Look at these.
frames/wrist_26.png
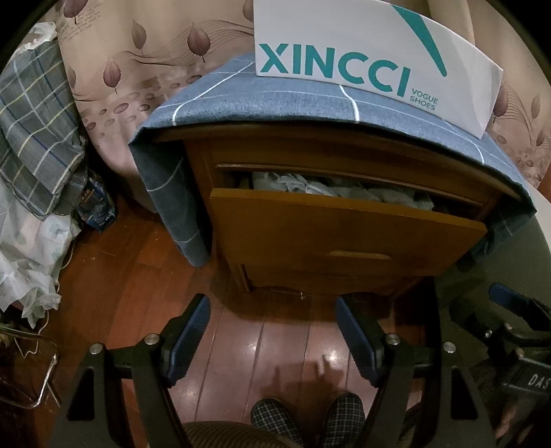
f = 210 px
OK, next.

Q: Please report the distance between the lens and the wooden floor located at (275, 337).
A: ~47.5 centimeters.
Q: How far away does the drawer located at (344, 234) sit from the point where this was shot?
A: ~23.2 centimeters.
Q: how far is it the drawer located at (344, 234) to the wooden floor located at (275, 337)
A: ~35.6 centimeters.
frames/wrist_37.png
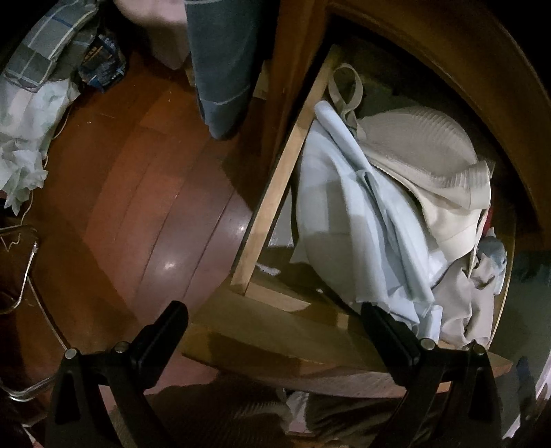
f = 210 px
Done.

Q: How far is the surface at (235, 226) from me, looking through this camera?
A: ~43.0 centimeters.
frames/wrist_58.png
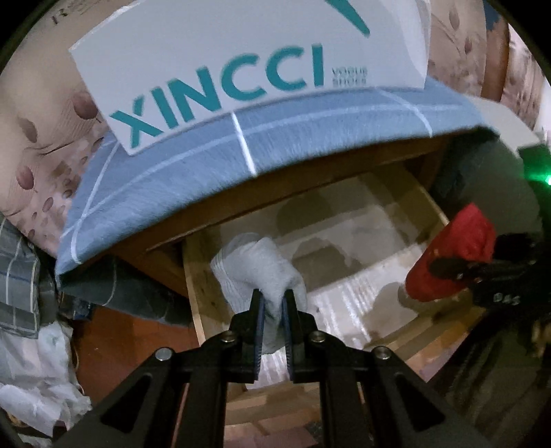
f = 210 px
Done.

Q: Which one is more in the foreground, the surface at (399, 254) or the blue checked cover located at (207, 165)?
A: The blue checked cover located at (207, 165).
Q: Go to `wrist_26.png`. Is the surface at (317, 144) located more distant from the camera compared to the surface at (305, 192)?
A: No.
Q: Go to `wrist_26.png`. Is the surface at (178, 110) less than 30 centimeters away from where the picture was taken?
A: Yes.
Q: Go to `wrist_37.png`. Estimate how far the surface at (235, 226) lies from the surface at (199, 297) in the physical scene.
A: ~16.9 centimeters.
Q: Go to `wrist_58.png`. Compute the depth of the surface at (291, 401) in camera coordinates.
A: ~14.8 centimeters.
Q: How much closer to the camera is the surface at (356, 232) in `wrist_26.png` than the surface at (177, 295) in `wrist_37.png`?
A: 18.6 centimeters.
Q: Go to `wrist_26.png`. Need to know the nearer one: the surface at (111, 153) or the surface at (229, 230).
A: The surface at (229, 230).
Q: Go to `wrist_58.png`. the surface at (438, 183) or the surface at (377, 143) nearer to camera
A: The surface at (377, 143).
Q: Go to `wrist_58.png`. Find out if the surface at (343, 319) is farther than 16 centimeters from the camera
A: Yes.
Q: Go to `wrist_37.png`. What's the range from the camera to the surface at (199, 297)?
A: ~41.6 centimeters.
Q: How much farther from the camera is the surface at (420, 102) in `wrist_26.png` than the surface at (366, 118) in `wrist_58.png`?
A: 4.6 centimeters.
